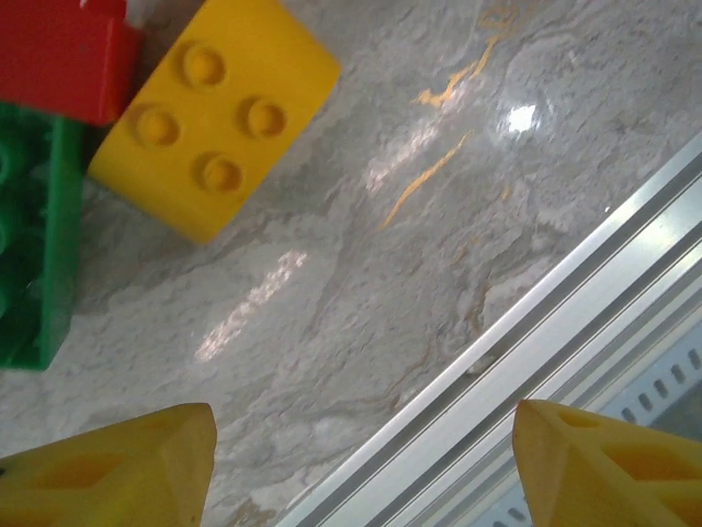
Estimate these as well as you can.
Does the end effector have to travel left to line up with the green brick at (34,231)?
Yep

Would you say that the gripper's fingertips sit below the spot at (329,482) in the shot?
Nope

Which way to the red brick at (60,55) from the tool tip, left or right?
Left

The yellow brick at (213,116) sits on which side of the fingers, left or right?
Left

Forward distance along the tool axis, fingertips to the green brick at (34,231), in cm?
2.3 centimetres

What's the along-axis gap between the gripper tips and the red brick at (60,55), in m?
0.013 metres

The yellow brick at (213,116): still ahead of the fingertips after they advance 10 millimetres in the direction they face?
Yep

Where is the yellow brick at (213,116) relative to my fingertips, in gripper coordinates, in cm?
3.3 centimetres to the left, 6.0 centimetres up, 3.0 centimetres forward

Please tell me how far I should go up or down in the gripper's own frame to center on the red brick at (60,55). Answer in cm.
7.2 centimetres up

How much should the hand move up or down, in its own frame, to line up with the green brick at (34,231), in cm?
3.6 centimetres up

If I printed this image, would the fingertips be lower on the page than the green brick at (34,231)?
Yep

